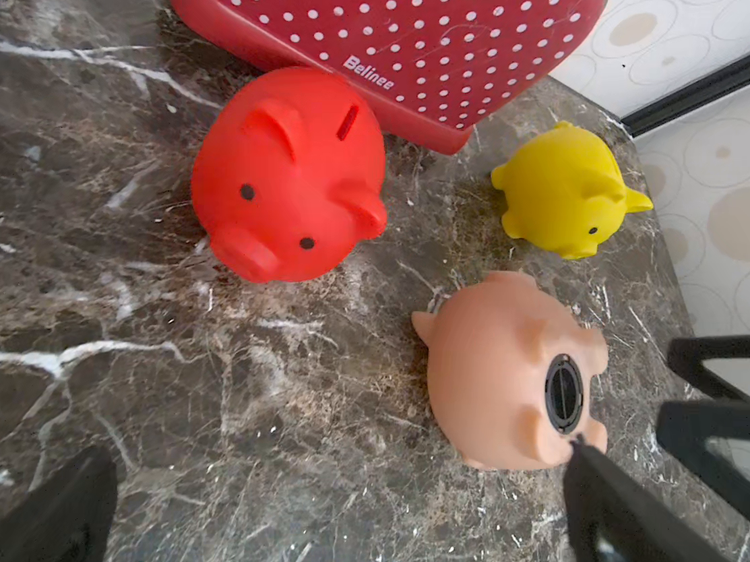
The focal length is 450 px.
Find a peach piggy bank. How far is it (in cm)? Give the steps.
Position in the image: (516, 360)
Edge pixels: (428, 390), (607, 350)
Apparent size = √((607 - 428)² + (390 - 350)²) = 183 px
True size ≈ 12.2 cm
Depth = focal length × true size / apparent size = 450 × 12.2 / 183 = 30.0 cm
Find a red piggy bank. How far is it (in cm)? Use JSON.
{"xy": [287, 174], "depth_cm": 21.1}
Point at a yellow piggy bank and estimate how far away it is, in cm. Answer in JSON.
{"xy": [570, 197], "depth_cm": 40.4}
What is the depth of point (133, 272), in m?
0.250
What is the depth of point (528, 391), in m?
0.265
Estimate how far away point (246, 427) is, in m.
0.257
